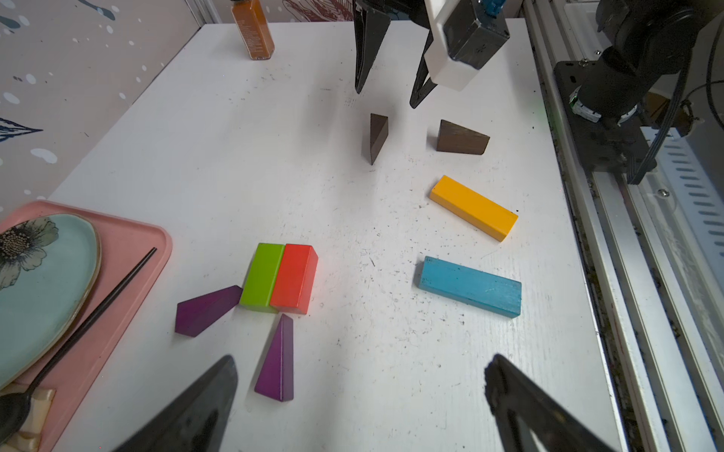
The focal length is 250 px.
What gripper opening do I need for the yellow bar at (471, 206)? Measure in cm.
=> 3.1 centimeters
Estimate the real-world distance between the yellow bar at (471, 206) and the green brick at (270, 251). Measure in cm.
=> 22.1 centimeters
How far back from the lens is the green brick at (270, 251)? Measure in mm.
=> 263 millimeters
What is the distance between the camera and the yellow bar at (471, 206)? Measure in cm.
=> 28.1 centimeters
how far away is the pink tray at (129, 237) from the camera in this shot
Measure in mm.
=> 323 millimeters
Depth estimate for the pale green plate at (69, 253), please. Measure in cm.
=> 30.9 centimeters
